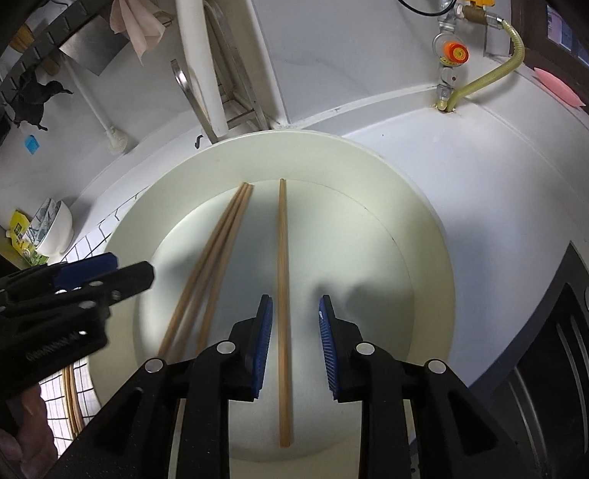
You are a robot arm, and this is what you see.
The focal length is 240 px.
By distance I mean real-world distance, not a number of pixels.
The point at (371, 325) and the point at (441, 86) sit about 14.6 inches from each other.
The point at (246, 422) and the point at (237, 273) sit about 4.9 inches from each other.
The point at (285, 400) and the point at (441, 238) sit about 5.7 inches from each other.
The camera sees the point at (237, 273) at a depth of 7.8 inches.
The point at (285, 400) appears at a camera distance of 5.4 inches.
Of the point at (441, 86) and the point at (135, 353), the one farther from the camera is the point at (441, 86).
